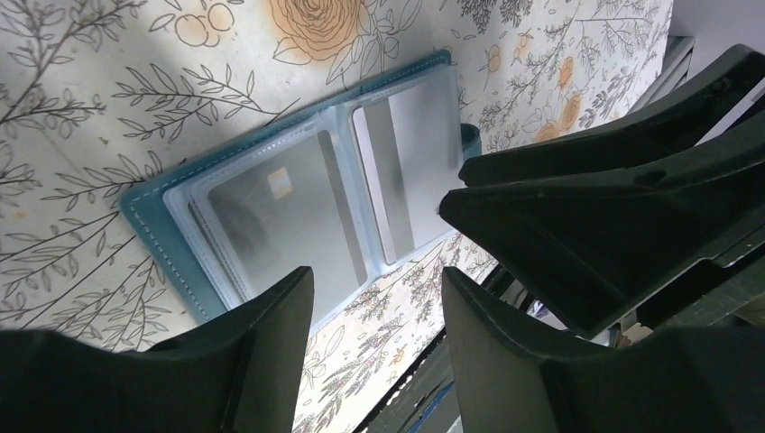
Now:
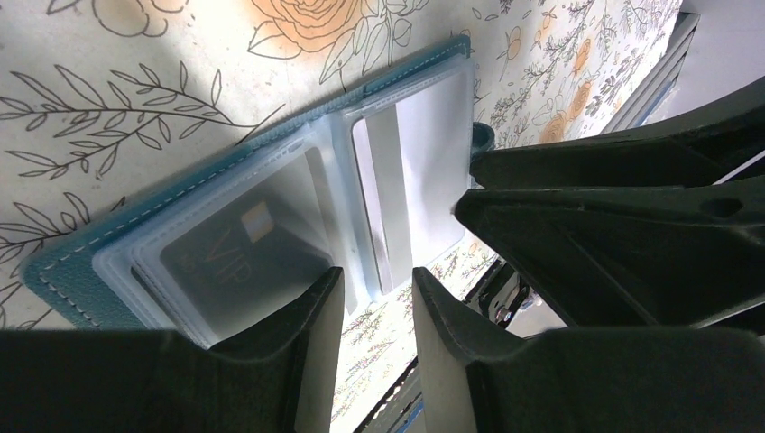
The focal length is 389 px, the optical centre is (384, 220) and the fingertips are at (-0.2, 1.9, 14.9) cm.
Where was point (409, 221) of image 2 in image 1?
[404, 200]
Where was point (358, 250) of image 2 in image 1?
[363, 222]
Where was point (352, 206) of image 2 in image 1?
[356, 182]
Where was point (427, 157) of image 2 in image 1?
[416, 145]
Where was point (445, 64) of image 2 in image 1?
[428, 70]
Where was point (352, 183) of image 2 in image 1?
[355, 161]
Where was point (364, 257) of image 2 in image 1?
[368, 230]
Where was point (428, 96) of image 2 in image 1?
[416, 95]
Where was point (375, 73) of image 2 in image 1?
[370, 78]
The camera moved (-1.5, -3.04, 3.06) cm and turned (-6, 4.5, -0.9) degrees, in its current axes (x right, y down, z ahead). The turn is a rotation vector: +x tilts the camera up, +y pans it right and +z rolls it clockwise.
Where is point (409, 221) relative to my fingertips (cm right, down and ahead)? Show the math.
In image 1: (404, 200)
Lens distortion: small
With the camera's turn undone = (404, 200) rotated by (6, -4.5, 0.9) degrees = (374, 159)
Parallax in y = 159 - 221 = -62 px
Pixels from centre = 159 - 220 = -61 px
Depth = (focal length * move down - pixels from centre * move ahead) / parallax = (389 * (-3.04) - (-61) * 3.06) / (-62) = (-1182.56 - (-186.66)) / (-62) = -995.9 / (-62) = 16.1 cm
Right of the camera = (x - centre x) * depth / focal length = (409 - 384) * 16.1 / 389 = 1.0 cm
Down from the camera = (y - centre y) * depth / focal length = (221 - 220) * 16.1 / 389 = 0.0 cm
Offset = (right, down, depth) - fingertips = (1.0, 0.0, 16.1) - (-0.2, 1.9, 14.9) = (1.2, -1.9, 1.2) cm
Would the fingertips close on that exact spot? no
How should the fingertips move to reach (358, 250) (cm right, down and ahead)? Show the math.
In image 1: (363, 222)
Lens distortion: small
With the camera's turn undone = (363, 222) rotated by (6, -4.5, 0.9) degrees = (332, 180)
Parallax in y = 180 - 250 = -70 px
Pixels from centre = 180 - 220 = -40 px
Depth = (focal length * move down - pixels from centre * move ahead) / parallax = (389 * (-3.04) - (-40) * 3.06) / (-70) = (-1182.56 - (-122.4)) / (-70) = -1060.16 / (-70) = 15.1 cm
Right of the camera = (x - centre x) * depth / focal length = (358 - 384) * 15.1 / 389 = -1.0 cm
Down from the camera = (y - centre y) * depth / focal length = (250 - 220) * 15.1 / 389 = 1.2 cm
Offset = (right, down, depth) - fingertips = (-1.0, 1.2, 15.1) - (-0.2, 1.9, 14.9) = (-0.8, -0.7, 0.2) cm
Would the fingertips close on that exact spot? maybe
